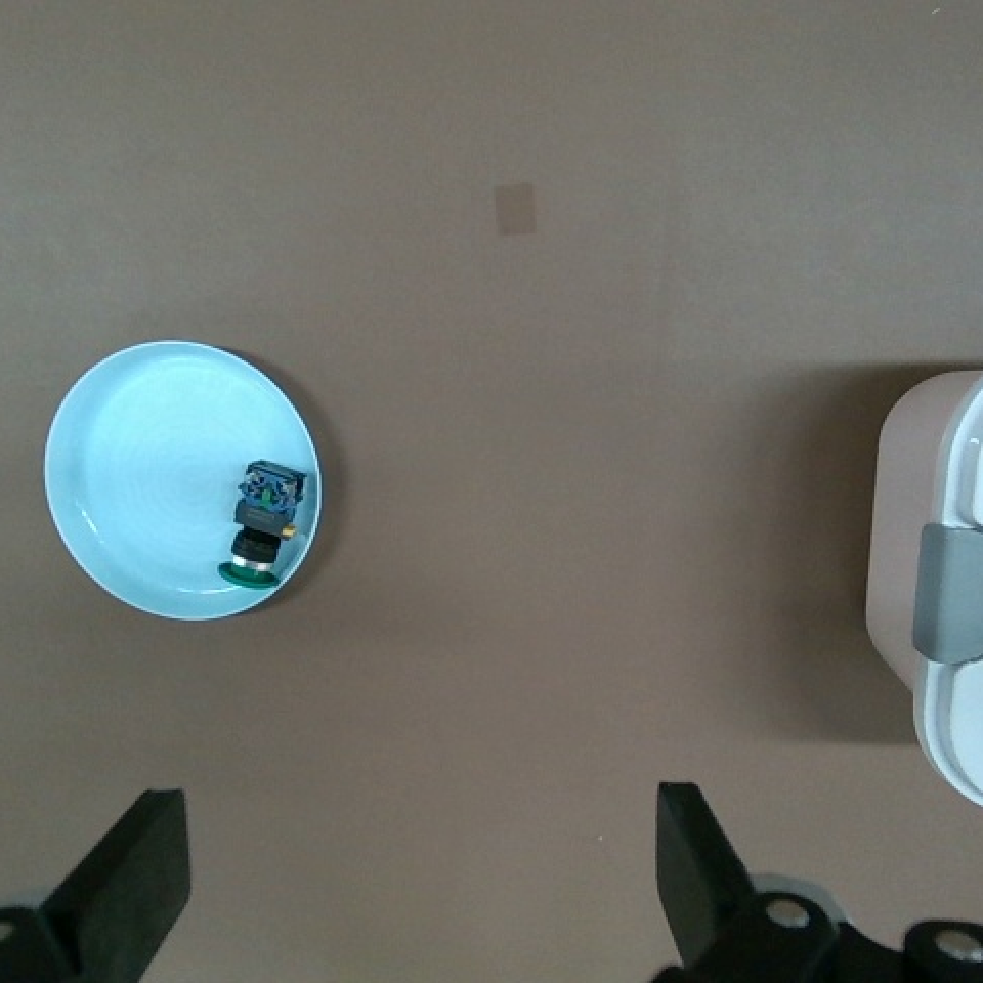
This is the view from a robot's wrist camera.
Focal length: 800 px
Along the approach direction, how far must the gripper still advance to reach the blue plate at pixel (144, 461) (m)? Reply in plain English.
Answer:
In the gripper's forward direction, the gap from the tips to the blue plate at pixel (144, 461) measures 0.372 m.
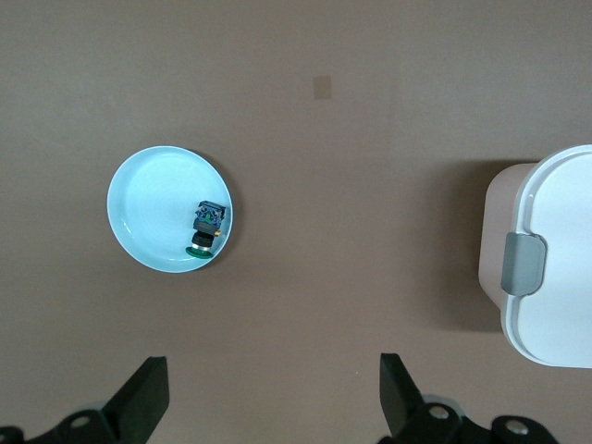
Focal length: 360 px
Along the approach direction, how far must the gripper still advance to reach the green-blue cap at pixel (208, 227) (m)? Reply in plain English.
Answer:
In the gripper's forward direction, the gap from the tips to the green-blue cap at pixel (208, 227) measures 0.340 m.
